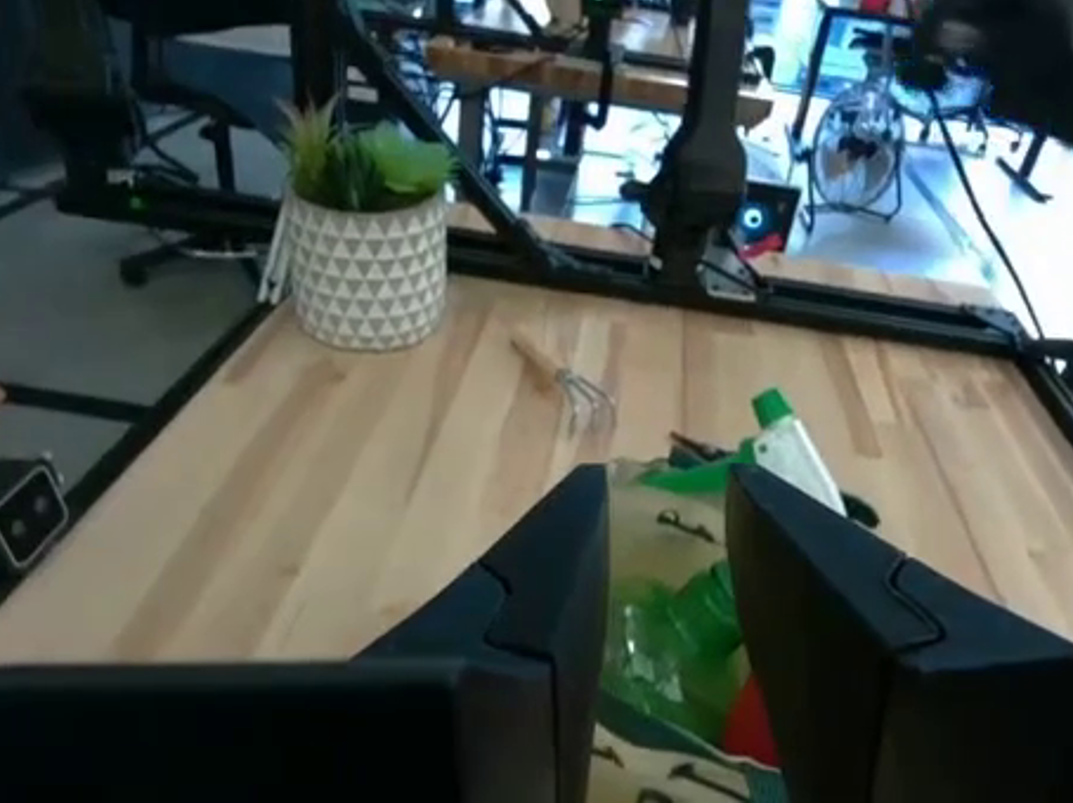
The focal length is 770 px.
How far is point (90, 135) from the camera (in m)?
0.754
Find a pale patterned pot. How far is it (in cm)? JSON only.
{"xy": [367, 256], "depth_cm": 60.9}
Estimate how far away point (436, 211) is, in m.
0.637
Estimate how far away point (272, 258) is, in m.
0.708
